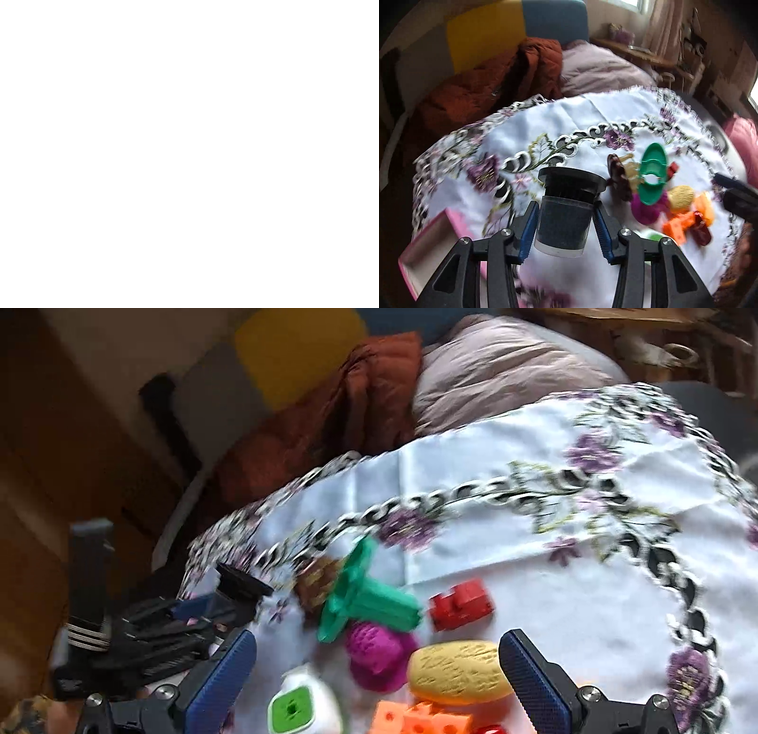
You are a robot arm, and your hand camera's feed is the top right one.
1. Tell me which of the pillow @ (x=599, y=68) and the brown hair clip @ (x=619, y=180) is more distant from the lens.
pillow
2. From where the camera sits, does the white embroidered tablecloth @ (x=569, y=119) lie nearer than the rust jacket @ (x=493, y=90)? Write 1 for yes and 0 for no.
1
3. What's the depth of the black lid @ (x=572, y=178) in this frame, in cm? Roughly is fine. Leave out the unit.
10
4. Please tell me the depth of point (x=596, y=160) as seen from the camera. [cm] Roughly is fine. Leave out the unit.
22
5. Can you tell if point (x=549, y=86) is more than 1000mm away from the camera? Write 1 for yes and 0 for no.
0
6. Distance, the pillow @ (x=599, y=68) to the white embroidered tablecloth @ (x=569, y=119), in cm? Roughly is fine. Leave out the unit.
31
